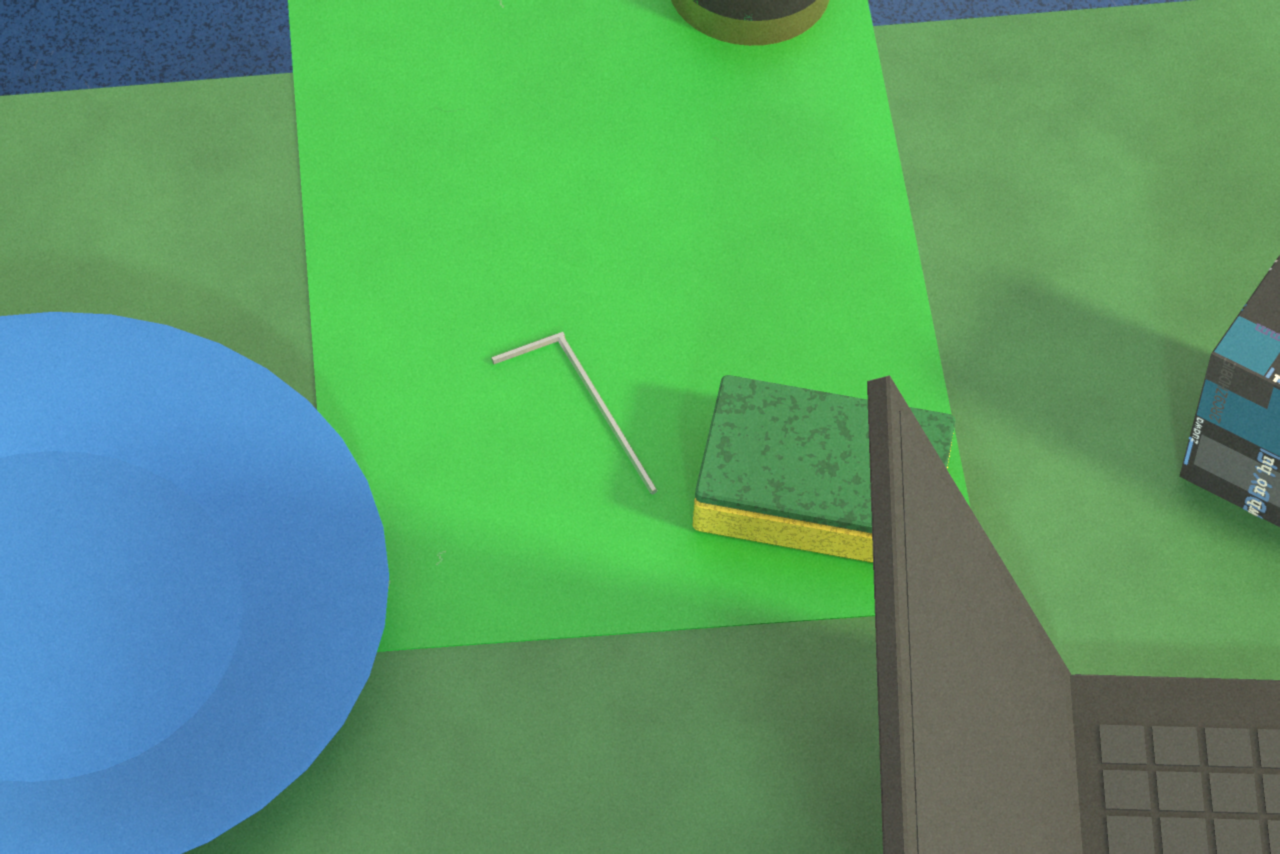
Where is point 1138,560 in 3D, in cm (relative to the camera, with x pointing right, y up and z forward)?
(18.7, -5.0, 136.6)

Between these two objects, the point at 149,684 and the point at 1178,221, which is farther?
the point at 1178,221

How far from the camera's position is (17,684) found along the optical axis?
1.310 meters

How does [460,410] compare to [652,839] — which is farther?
[460,410]

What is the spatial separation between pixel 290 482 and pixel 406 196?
158 millimetres

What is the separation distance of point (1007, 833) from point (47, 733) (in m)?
0.351

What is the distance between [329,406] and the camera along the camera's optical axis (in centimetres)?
139.6

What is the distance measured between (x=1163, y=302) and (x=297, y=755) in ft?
1.319

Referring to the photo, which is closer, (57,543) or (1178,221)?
(57,543)

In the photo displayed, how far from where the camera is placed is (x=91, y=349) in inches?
54.62

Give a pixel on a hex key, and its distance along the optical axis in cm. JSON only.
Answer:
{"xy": [592, 392], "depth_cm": 140.1}

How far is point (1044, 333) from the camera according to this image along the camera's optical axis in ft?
4.695

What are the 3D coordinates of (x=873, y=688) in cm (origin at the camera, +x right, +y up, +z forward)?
(8.5, -9.5, 132.7)

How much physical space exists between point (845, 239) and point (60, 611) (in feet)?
1.148

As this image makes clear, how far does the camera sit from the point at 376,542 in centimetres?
133.3

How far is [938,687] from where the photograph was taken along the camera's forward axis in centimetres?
114.7

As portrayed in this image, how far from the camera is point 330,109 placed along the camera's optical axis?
1488 millimetres

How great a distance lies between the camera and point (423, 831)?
1.284m
